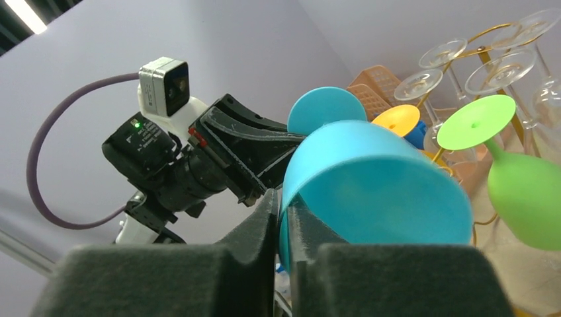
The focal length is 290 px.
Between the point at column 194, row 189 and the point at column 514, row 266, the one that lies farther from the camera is the point at column 514, row 266.
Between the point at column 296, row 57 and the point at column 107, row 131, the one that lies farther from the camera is the point at column 296, row 57.
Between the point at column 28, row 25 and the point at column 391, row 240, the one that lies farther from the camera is the point at column 28, row 25.
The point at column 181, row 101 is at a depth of 27.2 cm.
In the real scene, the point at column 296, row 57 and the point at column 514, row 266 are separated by 78.5 cm, point to point.
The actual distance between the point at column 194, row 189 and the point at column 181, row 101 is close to 9.8 cm.
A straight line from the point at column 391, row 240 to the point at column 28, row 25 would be 307.7 cm long.
